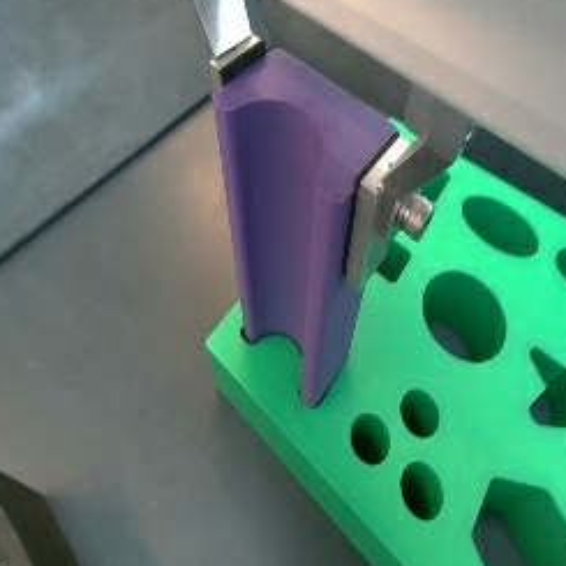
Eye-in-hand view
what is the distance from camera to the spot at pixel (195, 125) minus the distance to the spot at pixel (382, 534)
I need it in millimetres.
230 millimetres.
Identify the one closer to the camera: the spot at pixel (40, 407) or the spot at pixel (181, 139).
The spot at pixel (40, 407).
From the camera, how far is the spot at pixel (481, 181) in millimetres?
272 millimetres.
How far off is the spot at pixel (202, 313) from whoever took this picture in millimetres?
285 millimetres.
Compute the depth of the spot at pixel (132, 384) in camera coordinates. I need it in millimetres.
259 millimetres.
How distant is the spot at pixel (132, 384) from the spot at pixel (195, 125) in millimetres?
231 millimetres.
